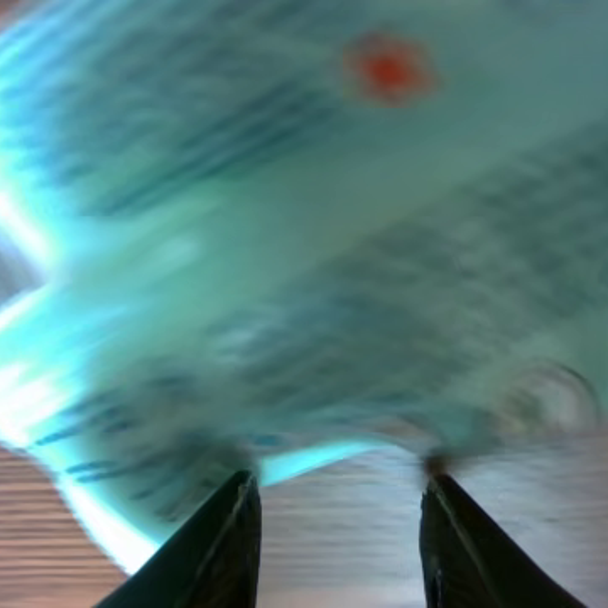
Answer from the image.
**How far would the fingers have to move in a straight line to touch the teal packet near 269,235?
Options: 3.9 in | 1.9 in | 8.2 in | 17.0 in**
1.9 in

